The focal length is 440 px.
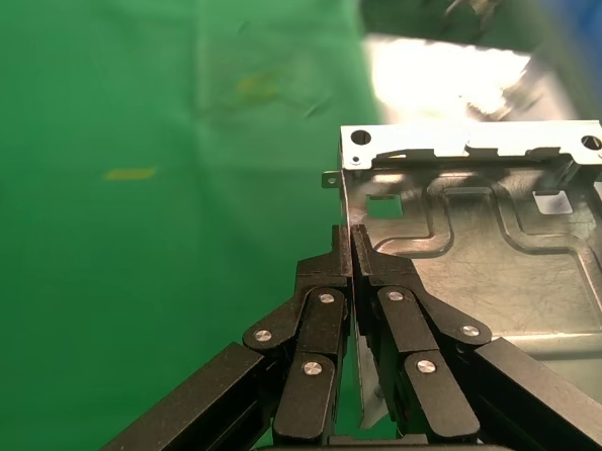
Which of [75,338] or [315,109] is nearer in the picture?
[75,338]

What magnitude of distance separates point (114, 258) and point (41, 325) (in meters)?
0.08

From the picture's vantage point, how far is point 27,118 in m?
0.50

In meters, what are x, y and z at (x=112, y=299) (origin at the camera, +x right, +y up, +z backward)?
(-0.175, -0.070, -0.421)

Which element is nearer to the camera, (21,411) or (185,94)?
(21,411)

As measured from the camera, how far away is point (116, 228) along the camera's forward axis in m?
0.46

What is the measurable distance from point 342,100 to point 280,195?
18.2 centimetres

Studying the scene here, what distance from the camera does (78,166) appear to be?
1.587 ft

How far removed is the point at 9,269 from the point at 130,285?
0.11 m

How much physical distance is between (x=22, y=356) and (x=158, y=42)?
41.1cm

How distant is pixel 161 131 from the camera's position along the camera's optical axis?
0.52 m

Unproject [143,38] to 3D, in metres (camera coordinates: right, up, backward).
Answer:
(-0.205, 0.243, -0.592)

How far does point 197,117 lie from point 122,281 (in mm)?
221

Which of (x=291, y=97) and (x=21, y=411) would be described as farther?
(x=291, y=97)

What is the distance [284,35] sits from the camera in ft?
2.11

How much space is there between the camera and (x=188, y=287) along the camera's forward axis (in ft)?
1.44

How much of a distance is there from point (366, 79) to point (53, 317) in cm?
48.3

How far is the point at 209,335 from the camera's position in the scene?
0.42 m

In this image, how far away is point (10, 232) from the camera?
43.6 cm

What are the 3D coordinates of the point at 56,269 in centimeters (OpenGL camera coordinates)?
(-22.9, -4.2, -42.5)

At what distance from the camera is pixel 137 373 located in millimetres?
393
